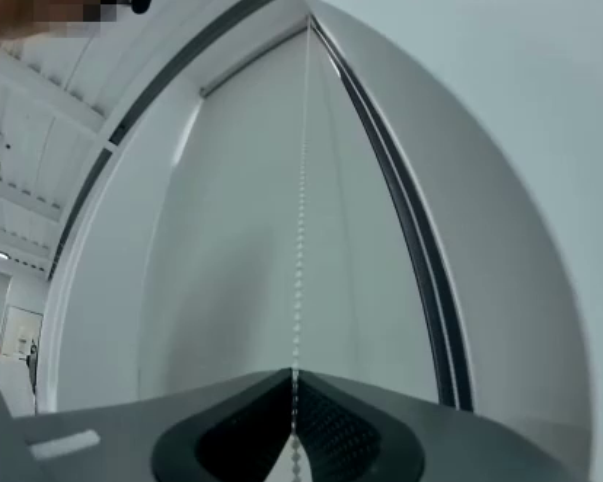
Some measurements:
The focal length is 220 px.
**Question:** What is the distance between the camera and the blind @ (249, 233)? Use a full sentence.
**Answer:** From the lens, the blind @ (249, 233) is about 436 mm away.

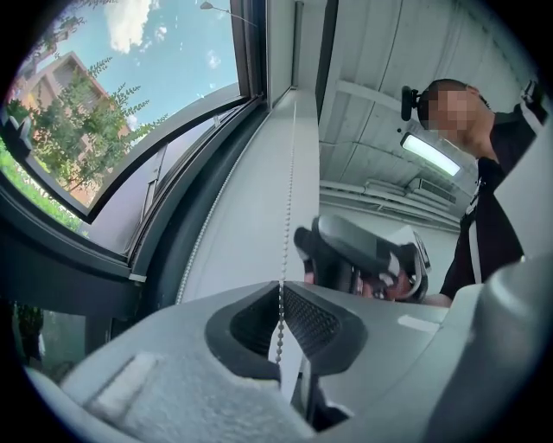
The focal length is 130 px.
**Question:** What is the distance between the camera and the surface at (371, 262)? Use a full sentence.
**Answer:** From the lens, the surface at (371, 262) is about 96 mm away.

